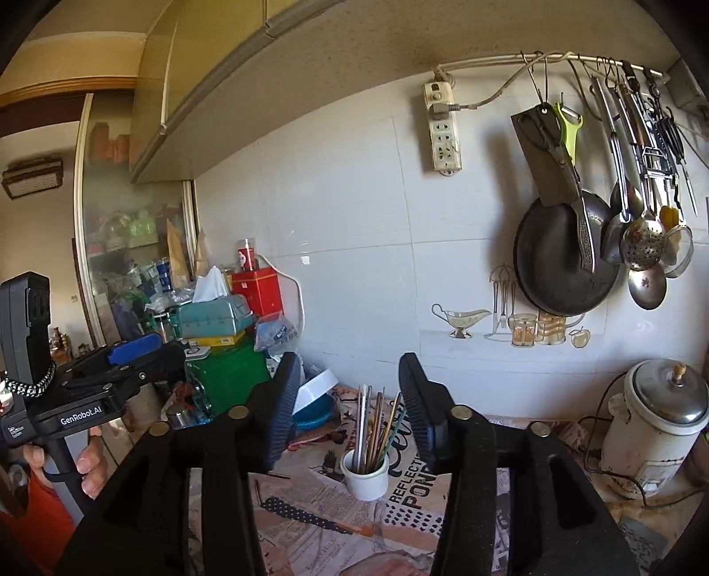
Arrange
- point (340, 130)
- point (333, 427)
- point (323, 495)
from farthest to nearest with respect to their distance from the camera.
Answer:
1. point (333, 427)
2. point (340, 130)
3. point (323, 495)

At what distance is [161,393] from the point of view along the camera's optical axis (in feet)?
2.023

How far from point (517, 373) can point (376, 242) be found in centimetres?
44.5

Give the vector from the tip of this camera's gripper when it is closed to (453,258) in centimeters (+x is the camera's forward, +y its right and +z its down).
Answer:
(40.4, 21.9, -10.7)

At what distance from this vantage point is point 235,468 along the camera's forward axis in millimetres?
53

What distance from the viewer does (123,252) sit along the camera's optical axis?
2.612ft

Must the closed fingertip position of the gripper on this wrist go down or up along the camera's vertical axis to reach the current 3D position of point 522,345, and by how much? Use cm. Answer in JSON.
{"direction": "down", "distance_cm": 7.5}

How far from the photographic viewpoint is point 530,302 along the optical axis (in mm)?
438

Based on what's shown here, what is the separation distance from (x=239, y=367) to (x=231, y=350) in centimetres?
5.3

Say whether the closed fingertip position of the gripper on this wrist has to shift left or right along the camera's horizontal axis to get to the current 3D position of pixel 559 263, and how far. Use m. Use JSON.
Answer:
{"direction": "right", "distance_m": 0.356}

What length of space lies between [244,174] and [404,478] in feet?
3.172

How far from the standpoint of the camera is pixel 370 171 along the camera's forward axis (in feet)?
1.899

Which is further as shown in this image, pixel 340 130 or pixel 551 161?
pixel 340 130

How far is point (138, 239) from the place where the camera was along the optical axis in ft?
2.786

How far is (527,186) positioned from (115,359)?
652 millimetres

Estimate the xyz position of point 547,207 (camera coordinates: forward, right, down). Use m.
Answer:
(0.345, 0.329, -0.141)

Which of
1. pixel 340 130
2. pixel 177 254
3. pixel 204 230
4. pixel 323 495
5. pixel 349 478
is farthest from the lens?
pixel 204 230

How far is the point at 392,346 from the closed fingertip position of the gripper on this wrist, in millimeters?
555

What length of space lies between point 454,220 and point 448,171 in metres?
0.101

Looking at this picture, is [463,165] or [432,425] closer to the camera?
[432,425]

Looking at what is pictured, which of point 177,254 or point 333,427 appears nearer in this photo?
point 333,427

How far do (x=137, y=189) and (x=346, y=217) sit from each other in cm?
87.4

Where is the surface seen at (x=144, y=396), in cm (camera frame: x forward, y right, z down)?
(55.0, -54.4, 28.1)

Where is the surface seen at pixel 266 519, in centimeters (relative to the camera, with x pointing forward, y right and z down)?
(39.0, -16.0, 45.4)

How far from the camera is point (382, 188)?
576 mm

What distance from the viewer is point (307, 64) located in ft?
1.255

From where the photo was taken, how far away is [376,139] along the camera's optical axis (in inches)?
21.57
